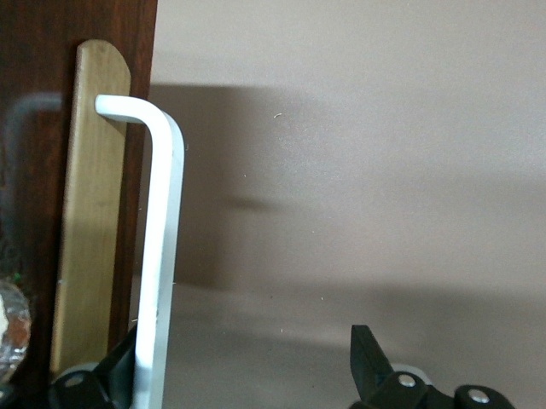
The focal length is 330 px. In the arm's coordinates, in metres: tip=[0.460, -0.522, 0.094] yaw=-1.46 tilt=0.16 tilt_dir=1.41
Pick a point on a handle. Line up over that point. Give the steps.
Handle: pixel (163, 256)
Going straight down, the gripper lands at: (283, 279)
Gap right in the image ≈ -0.022 m
Gap up in the image ≈ 0.048 m
Image right, in the arm's axes = (cos(yaw), sin(yaw)) = (cos(-1.46), sin(-1.46)) = (0.111, -0.994)
Image up, in the arm's axes = (-sin(yaw), cos(yaw)) = (0.994, 0.111)
Move = gap right * image right + gap up * image up = -0.022 * (0.111, -0.994) + 0.048 * (0.994, 0.111) = (0.045, 0.027) m
Target = tip + move = (0.460, -0.522) + (0.045, 0.027) = (0.505, -0.495) m
Length of the move = sqrt(0.045^2 + 0.027^2) = 0.052 m
Lined up before moving (within 0.02 m)? 0.052 >= 0.02, so no
